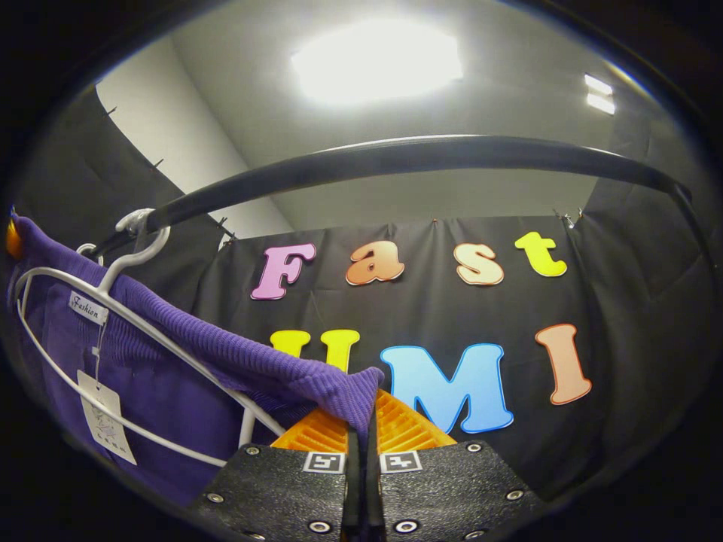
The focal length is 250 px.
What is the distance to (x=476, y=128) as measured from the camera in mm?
1499

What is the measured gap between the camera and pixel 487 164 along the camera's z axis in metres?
0.085

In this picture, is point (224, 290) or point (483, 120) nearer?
point (224, 290)

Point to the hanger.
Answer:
(126, 316)

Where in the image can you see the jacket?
[180, 376]

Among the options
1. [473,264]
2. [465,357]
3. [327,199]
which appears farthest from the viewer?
[327,199]

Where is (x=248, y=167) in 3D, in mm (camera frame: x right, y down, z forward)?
(-1299, -1356, 2334)

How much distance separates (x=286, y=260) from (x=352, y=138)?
1535mm

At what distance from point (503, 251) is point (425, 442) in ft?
2.946

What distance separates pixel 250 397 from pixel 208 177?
8.153 feet

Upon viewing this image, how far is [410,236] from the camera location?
1.005 metres

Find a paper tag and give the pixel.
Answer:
(104, 424)

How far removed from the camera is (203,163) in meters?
1.755

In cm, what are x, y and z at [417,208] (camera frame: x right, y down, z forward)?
(56.1, -70.9, 231.8)

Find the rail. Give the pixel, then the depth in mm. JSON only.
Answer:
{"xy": [407, 162], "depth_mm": 90}

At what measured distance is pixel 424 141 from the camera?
87 mm

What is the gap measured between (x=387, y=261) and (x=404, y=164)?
0.831 meters

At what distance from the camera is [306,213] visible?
2.658 meters

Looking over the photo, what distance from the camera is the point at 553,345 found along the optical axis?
0.475m

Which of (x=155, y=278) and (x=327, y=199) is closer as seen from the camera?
(x=155, y=278)

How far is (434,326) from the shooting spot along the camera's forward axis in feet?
2.122
